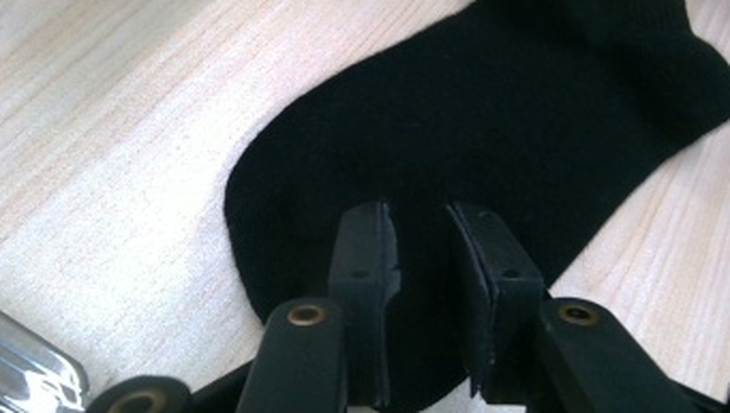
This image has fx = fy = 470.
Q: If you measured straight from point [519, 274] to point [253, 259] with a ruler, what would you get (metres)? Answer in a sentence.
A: Measured in 3D, the distance from point [519, 274] to point [253, 259] is 0.060 m.
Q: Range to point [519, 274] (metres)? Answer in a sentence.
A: Measured from the camera, point [519, 274] is 0.070 m away.
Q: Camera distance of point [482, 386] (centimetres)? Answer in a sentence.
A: In camera coordinates, point [482, 386] has a depth of 7.3 cm.
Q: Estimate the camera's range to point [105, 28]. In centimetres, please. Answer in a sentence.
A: The camera is separated from point [105, 28] by 11.4 cm.
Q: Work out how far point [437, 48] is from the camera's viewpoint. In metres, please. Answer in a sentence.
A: From the viewpoint of this photo, point [437, 48] is 0.139 m away.
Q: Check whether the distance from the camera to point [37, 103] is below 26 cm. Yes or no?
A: Yes.
